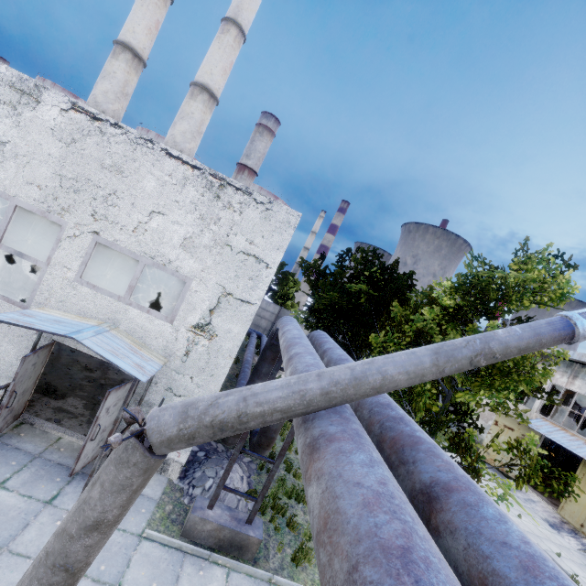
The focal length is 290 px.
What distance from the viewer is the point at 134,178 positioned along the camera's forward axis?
7.42 metres

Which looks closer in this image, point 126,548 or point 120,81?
point 126,548

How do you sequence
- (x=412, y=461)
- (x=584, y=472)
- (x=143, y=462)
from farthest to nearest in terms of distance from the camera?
(x=584, y=472) > (x=412, y=461) > (x=143, y=462)

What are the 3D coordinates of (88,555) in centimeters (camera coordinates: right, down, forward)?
(-158, 203, 226)

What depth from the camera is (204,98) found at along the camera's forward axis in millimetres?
25484

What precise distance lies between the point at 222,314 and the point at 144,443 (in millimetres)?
5419

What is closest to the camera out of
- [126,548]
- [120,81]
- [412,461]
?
[412,461]

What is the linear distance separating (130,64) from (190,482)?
32.0 meters

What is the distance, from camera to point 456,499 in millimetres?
2035

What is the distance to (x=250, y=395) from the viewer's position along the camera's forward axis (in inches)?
92.4

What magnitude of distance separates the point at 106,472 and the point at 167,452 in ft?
1.50

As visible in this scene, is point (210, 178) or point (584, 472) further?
point (584, 472)

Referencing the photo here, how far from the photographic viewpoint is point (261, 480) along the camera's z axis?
9.56 m

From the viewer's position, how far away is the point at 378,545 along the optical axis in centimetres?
123

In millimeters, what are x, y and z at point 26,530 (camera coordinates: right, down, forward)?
(-4907, 4368, 5387)

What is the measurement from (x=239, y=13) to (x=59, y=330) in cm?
3145

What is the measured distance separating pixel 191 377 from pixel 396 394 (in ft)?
18.0

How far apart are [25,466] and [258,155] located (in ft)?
250

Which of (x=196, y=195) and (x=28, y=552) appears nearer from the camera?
(x=28, y=552)

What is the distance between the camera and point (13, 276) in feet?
43.9

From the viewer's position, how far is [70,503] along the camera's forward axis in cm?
620

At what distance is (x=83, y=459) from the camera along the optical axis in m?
6.84

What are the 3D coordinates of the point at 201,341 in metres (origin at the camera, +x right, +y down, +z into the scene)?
(-2.43, 1.31, 7.82)
